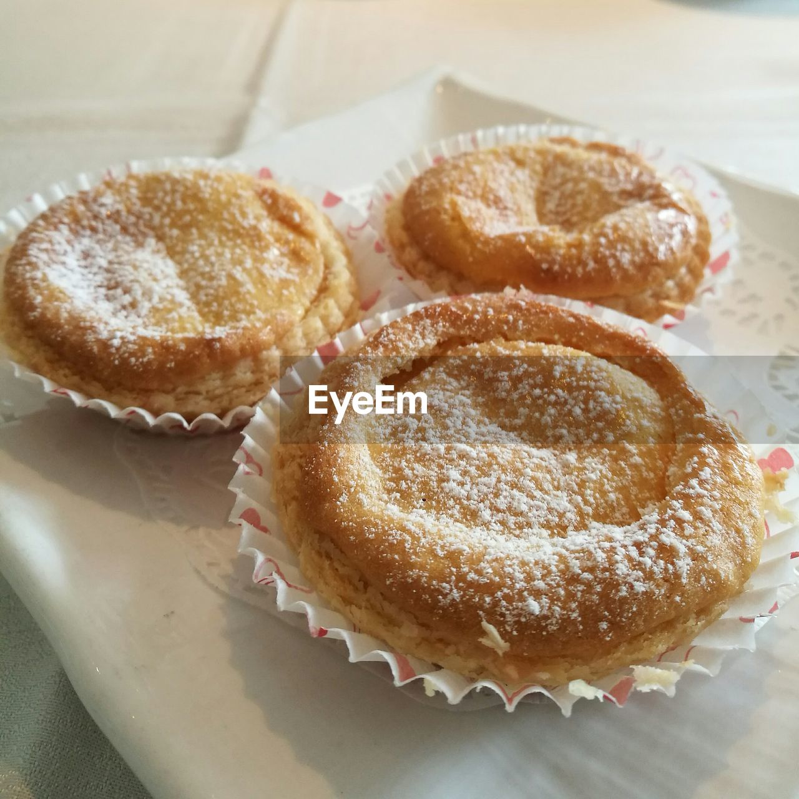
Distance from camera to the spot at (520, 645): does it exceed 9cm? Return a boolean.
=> True
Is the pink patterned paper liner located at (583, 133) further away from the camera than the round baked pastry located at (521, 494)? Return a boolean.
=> True
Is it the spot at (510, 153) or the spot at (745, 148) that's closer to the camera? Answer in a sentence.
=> The nearer to the camera, of the spot at (510, 153) and the spot at (745, 148), is the spot at (510, 153).
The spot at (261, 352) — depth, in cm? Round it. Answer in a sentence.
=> The spot at (261, 352) is at a depth of 20cm.
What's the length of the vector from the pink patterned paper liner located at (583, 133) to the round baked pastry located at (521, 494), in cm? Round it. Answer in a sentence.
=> From the pink patterned paper liner located at (583, 133) to the round baked pastry located at (521, 494) it is 12cm.
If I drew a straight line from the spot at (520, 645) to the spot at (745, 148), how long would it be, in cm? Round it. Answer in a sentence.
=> Taking depth into account, the spot at (520, 645) and the spot at (745, 148) are 21cm apart.
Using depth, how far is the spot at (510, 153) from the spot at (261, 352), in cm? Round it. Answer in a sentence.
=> The distance of the spot at (510, 153) from the spot at (261, 352) is about 8cm.
